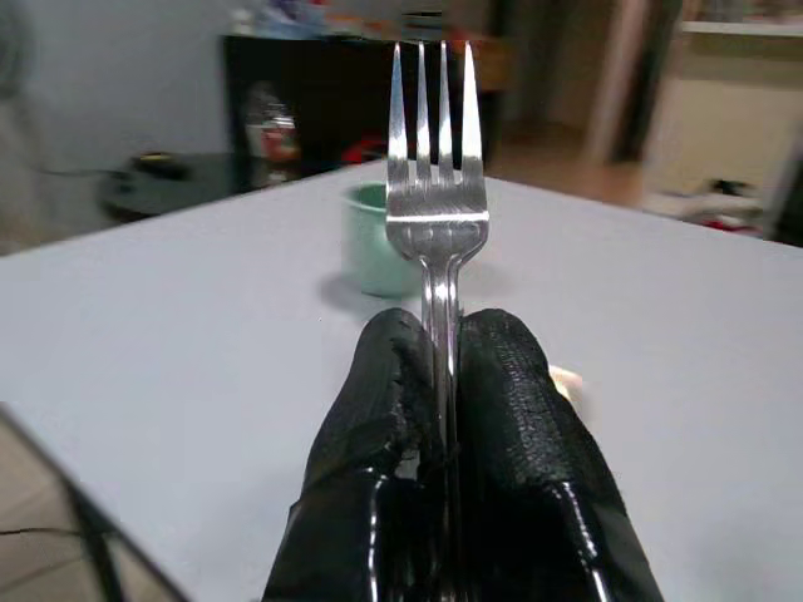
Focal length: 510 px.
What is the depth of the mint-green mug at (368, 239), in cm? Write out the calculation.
True span ≈ 9.1 cm
Edges: (349, 190), (391, 297)
Span in pixels = √((391 - 349)² + (297 - 190)²) = 115 px
Distance = focal length · true span / span in pixels = 510 · 9.1 / 115 = 40.4 cm
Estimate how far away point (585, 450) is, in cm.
6.0
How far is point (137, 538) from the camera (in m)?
0.206
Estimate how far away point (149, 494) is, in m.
0.224
